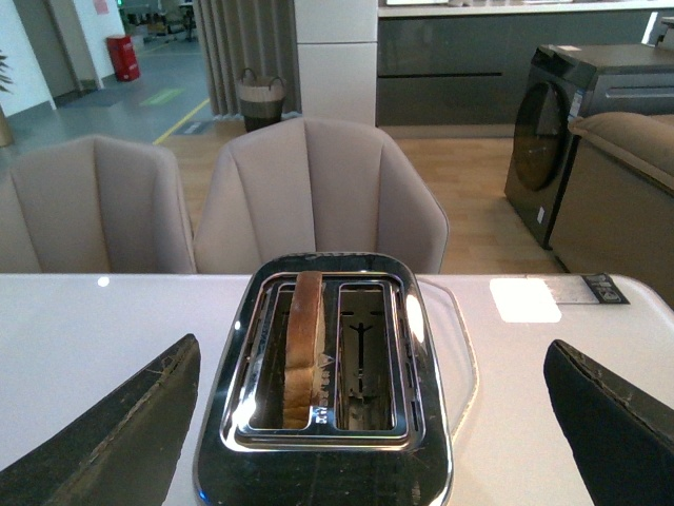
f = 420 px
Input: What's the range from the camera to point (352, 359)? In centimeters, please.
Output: Approximately 41.5 centimeters
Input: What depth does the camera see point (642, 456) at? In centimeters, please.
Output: Approximately 7.2 centimeters
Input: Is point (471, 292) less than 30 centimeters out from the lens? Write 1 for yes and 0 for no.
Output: 0
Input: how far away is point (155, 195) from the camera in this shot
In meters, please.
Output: Approximately 0.774 meters
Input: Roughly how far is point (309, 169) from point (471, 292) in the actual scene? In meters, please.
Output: Approximately 0.418 meters
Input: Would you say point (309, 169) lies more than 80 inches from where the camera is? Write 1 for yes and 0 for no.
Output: 0
